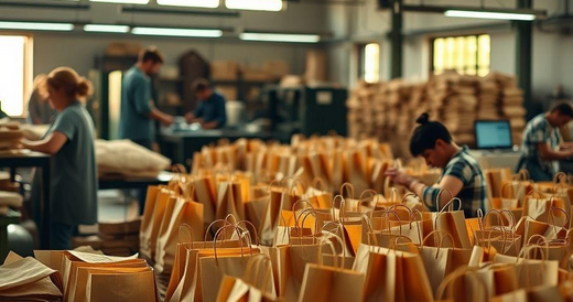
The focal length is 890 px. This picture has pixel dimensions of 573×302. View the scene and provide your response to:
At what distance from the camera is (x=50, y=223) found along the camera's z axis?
5.35m

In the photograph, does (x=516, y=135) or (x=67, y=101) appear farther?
(x=516, y=135)

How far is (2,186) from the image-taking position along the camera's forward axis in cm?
681

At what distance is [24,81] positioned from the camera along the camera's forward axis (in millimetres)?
15261

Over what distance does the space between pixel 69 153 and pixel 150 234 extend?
1084 millimetres

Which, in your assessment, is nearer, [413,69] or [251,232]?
[251,232]

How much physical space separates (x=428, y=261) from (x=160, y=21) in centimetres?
1403

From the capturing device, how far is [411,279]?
2.74 metres

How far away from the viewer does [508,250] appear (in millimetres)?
3371

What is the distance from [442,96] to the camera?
11.3 metres

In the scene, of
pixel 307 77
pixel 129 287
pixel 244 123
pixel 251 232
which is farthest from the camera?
pixel 307 77

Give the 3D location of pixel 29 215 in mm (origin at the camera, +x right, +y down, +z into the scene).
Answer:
(-2186, 548, 7586)

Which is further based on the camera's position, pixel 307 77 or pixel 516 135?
pixel 307 77

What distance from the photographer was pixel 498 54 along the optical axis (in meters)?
12.9

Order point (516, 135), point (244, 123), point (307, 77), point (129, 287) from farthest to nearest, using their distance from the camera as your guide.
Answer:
point (307, 77)
point (244, 123)
point (516, 135)
point (129, 287)

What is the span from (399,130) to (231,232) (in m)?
8.16

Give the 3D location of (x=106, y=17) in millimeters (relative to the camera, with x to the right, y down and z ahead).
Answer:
(-3169, -2355, 15708)

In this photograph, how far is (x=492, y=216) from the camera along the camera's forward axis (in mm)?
4249

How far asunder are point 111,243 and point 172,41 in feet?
37.8

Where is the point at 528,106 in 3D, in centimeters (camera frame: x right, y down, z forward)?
(324, -60, 1190)

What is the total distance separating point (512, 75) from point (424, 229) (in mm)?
8832

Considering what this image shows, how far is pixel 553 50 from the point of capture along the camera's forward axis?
1184cm

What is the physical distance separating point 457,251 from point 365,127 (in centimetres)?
1009
